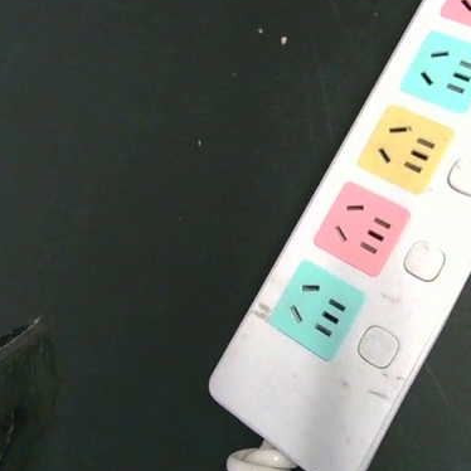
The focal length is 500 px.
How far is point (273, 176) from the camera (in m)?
0.278
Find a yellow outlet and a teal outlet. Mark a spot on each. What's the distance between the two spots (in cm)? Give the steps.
Yellow outlet: at (407, 146), depth ≈ 22.8 cm
Teal outlet: at (317, 309), depth ≈ 22.2 cm
Offset in the image plane ≈ 8.4 cm
Depth offset = 22.8 - 22.2 = 0.6 cm
Straight-line distance = sqrt(offset in the image plane^2 + depth offset^2) = sqrt(8.4^2 + 0.6^2) = 8.4 cm
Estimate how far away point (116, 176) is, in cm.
31.1
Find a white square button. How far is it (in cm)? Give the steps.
Position in the image: (423, 258)
Edges: (409, 253), (441, 269)
Size in pixels = sqrt((441 - 409)^2 + (269 - 253)^2) = 36 px
Real size ≈ 1.5 cm
Distance = focal length * real size / size in pixels = 500 * 1.5 / 36 = 20.8 cm
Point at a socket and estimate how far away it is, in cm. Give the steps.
Position in the image: (362, 227)
Edges: (344, 261), (378, 196)
Size in pixels = sqrt((378 - 344)^2 + (261 - 196)^2) = 73 px
Real size ≈ 3.3 cm
Distance = focal length * real size / size in pixels = 500 * 3.3 / 73 = 22.6 cm
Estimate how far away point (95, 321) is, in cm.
29.0
